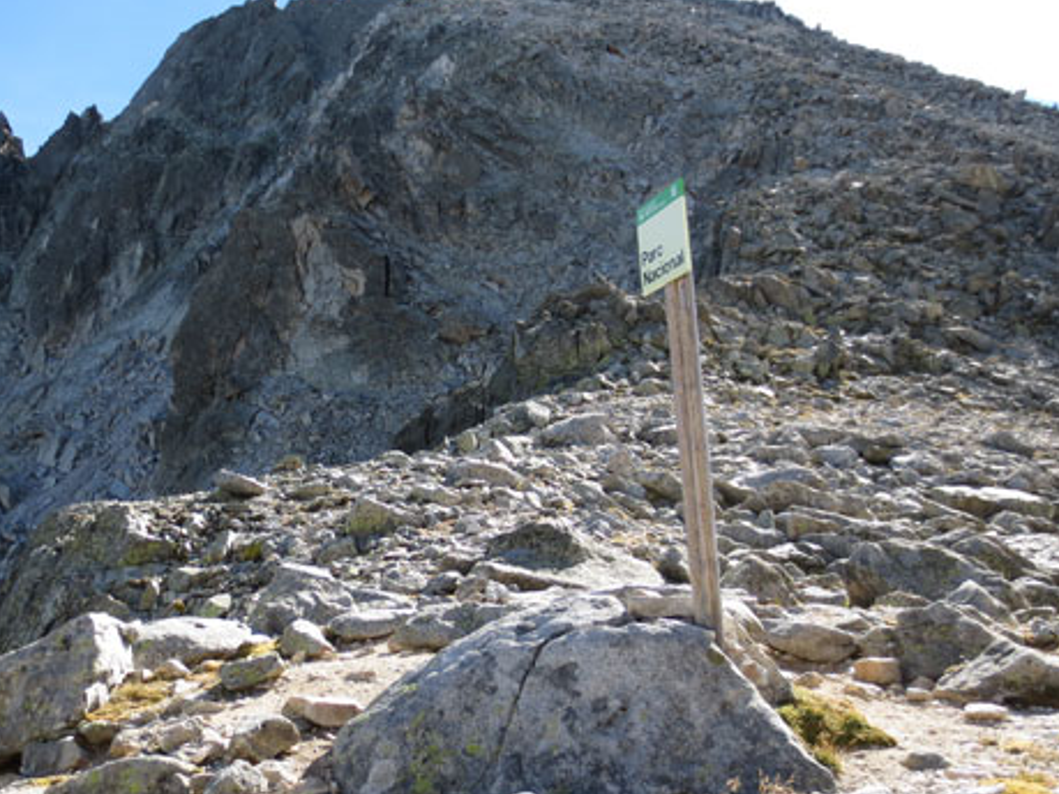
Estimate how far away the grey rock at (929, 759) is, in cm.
511.7
